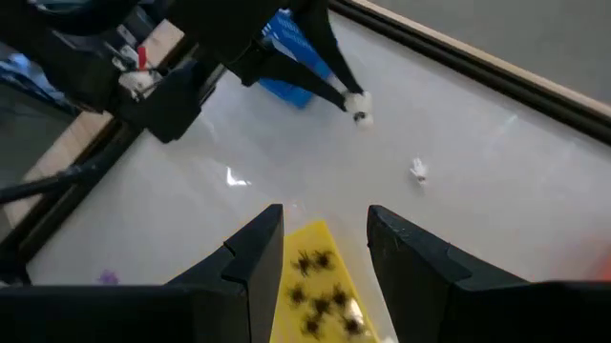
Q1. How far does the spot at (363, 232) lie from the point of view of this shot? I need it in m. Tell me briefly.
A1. I'd say 0.395 m.

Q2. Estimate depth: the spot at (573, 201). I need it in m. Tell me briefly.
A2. The spot at (573, 201) sits about 0.331 m away.

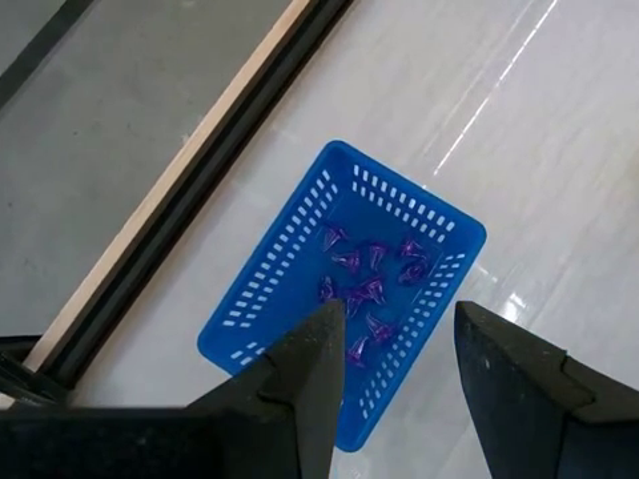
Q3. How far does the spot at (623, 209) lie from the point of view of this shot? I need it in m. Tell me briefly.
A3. I'd say 0.291 m.

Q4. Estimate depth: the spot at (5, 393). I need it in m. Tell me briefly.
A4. The spot at (5, 393) sits about 0.296 m away.

